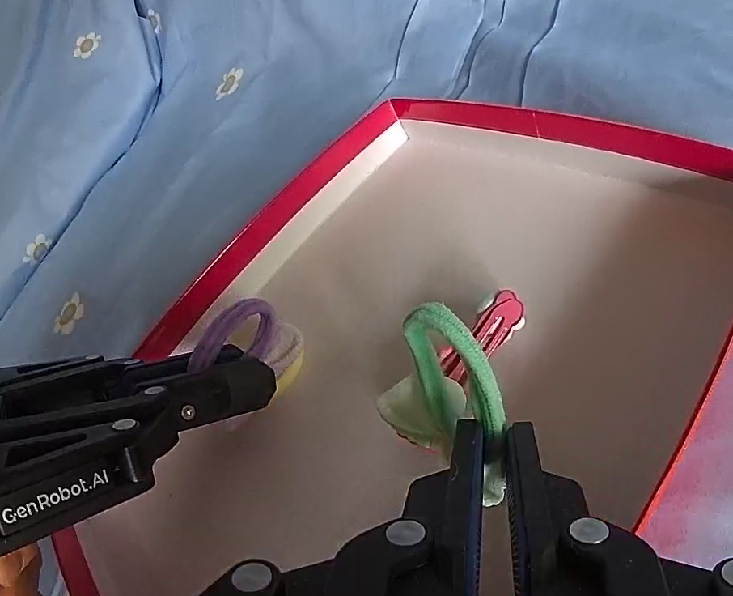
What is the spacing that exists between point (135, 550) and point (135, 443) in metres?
0.104

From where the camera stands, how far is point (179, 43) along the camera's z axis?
2.076ft

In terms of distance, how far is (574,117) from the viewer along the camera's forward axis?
7.30 inches

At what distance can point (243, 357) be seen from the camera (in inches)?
7.31

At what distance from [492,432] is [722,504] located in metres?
0.068

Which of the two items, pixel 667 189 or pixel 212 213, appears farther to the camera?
pixel 212 213

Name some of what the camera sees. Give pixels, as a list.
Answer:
- green hair tie (454, 354)

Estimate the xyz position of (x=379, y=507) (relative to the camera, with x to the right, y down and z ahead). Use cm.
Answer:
(0.2, 6.7, 15.0)

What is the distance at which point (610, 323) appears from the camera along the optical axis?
0.150m

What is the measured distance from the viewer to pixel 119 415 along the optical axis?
135 millimetres

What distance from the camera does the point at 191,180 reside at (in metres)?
0.428

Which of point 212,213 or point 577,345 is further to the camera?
point 212,213

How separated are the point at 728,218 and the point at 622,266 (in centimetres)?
4.7

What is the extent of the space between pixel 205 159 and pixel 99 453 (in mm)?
377

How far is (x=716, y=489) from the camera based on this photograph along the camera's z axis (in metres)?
0.102

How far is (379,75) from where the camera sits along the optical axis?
15.25 inches

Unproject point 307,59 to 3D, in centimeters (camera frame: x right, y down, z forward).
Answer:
(-6.9, -23.6, 45.9)

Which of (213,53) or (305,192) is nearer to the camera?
(305,192)
